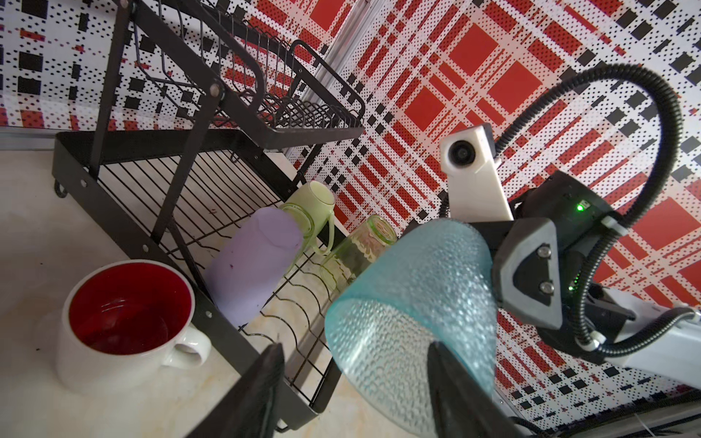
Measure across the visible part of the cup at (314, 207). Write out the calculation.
True span ≈ 10.2 cm
Edge pixels: (302, 186), (333, 237)
Span in pixels = √((333 − 302)² + (237 − 186)²) = 60 px
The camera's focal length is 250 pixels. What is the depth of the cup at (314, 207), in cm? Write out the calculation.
Distance from the camera = focal length × true span ÷ span in pixels = 250 × 10.2 ÷ 60 = 42.5 cm
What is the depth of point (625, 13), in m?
0.421
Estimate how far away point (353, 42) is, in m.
0.614
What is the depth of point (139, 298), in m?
0.252
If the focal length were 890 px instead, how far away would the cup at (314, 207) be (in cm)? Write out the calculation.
Distance from the camera = focal length × true span ÷ span in pixels = 890 × 10.2 ÷ 60 = 151.3 cm
